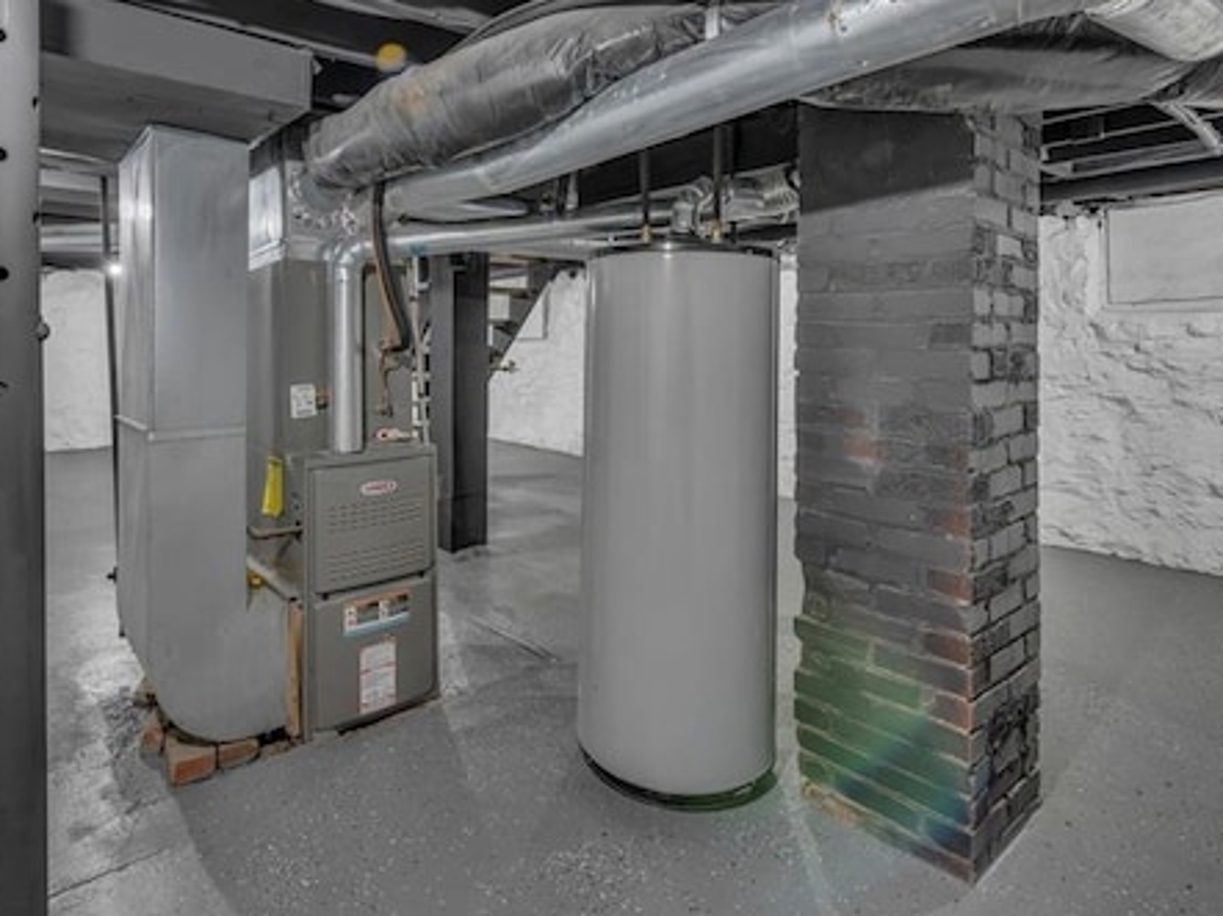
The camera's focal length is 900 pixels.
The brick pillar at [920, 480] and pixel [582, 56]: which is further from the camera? The brick pillar at [920, 480] is more distant.
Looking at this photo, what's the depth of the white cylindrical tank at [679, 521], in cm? 243.9 cm.
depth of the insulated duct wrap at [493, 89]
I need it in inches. Depth: 79.7 in.
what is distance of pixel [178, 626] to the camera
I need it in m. Close to 2.691 m.
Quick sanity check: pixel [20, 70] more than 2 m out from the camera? no
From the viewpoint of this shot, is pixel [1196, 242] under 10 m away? yes
